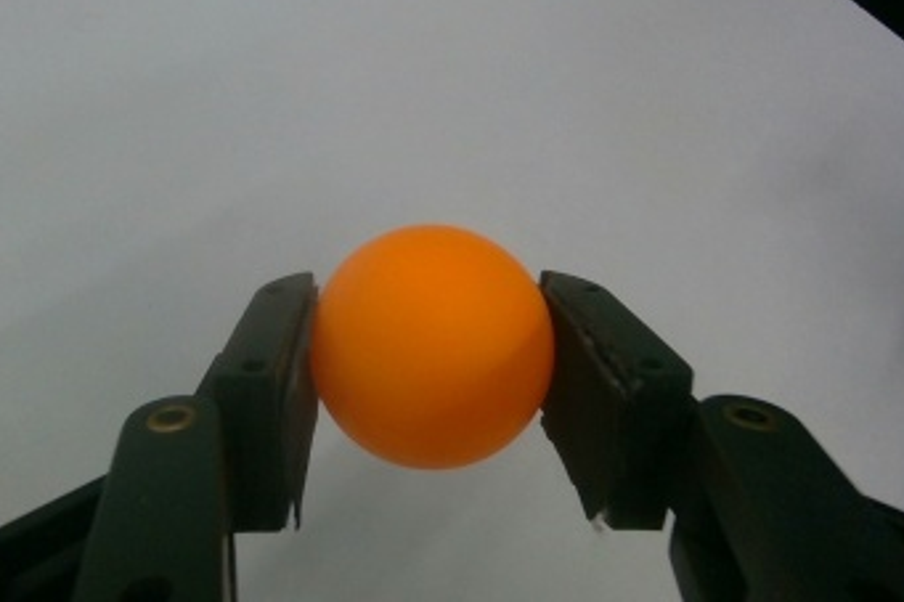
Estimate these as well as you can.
In reality, the orange ball at (430, 354) is 1.4 inches wide.
The orange ball at (430, 354) has a depth from the camera of 3.0 inches.
